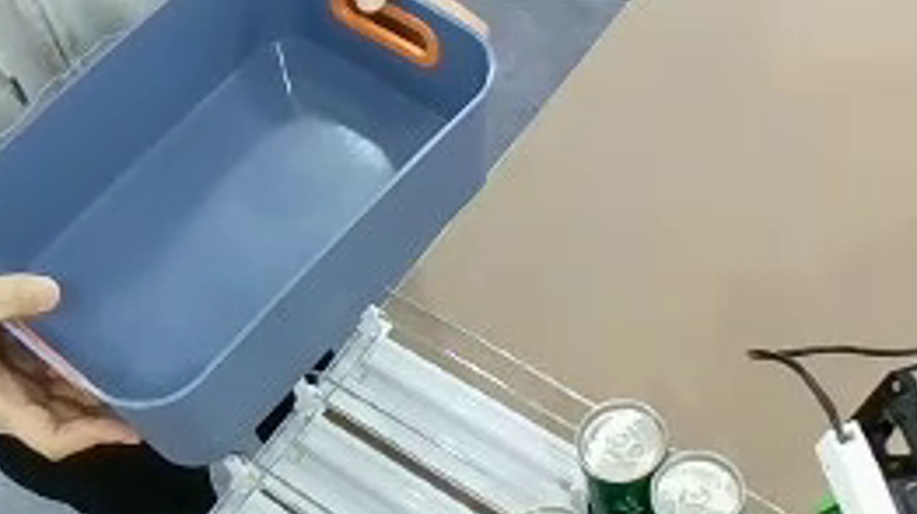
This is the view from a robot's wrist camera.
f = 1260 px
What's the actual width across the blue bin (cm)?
27.3 cm
